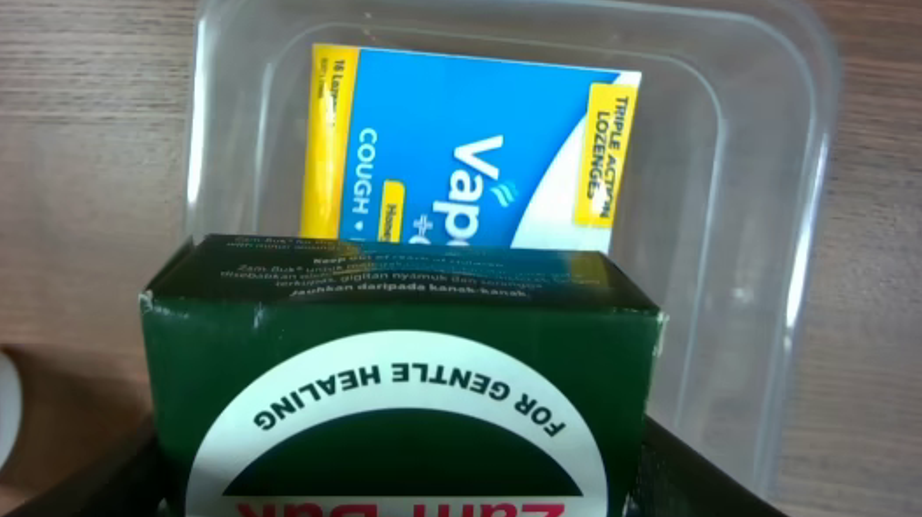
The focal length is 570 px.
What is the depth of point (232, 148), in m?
0.221
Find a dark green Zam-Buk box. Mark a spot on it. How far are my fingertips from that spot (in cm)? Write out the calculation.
Where the fingertips would meet: at (410, 417), depth ~ 9.5 cm
Dark green Zam-Buk box: at (400, 384), depth ~ 7.3 cm
Forward = object depth - fingertip depth = 7.3 - 9.5 = -2.2 cm
Right of the fingertips ~ -0.1 cm
Down from the fingertips ~ -1.2 cm
Distance = sqrt(forward**2 + right**2 + down**2) = sqrt((-2.2)**2 + (-0.1)**2 + (-1.2)**2) = 2.5 cm
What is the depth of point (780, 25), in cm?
20.8
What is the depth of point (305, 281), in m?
0.077
